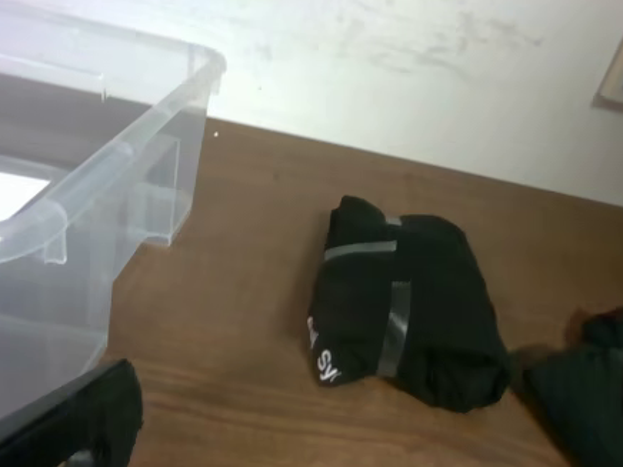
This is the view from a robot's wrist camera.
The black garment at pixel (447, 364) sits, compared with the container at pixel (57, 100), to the right in the photo.
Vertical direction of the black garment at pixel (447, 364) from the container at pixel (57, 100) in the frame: down
